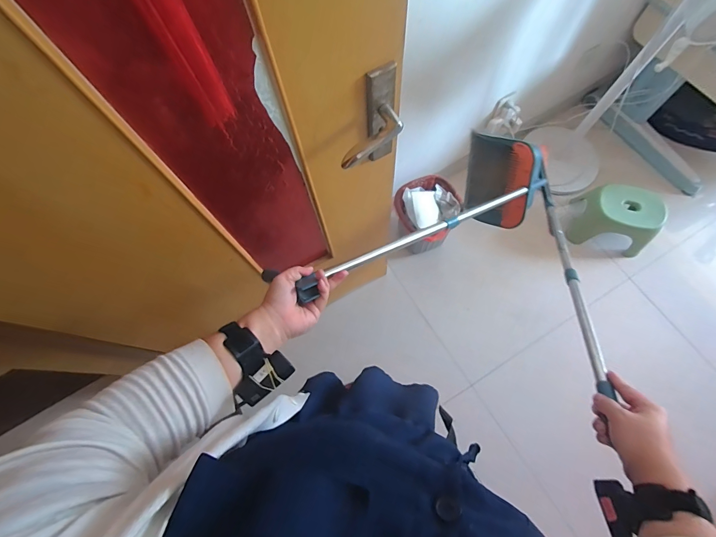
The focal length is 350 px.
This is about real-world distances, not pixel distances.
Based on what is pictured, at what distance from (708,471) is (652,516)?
1.34m

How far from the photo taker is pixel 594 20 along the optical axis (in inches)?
48.19

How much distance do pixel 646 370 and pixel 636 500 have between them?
125.8 centimetres

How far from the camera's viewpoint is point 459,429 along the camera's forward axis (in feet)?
4.34

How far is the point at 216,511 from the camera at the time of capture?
0.639ft

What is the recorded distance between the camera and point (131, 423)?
13.79 inches

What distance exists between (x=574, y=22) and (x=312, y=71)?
1.19 m

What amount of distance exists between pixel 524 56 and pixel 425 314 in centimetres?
99.3

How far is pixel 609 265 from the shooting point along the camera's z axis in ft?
4.85

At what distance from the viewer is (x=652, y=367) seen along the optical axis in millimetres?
1347

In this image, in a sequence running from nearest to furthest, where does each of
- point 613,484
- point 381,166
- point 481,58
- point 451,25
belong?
1. point 613,484
2. point 381,166
3. point 451,25
4. point 481,58

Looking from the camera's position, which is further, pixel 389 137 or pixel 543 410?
pixel 543 410

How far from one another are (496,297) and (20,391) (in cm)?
233.2

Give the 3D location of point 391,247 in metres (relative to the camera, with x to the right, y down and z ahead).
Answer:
(0.062, -0.039, 0.641)

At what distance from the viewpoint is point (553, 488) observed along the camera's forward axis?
119.2 centimetres

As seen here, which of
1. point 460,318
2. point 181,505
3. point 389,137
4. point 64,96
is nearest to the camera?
point 181,505

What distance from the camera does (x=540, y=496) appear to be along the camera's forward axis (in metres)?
1.21

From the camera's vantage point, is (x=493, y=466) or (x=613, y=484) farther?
(x=493, y=466)

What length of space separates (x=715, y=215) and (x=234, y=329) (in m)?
2.73

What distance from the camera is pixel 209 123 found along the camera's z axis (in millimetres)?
473

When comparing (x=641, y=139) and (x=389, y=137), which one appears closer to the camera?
(x=389, y=137)

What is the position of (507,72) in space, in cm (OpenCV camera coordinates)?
(51.1, -66.9, 120.1)

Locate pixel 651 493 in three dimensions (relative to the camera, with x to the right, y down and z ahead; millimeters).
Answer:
(317, 242, 379)
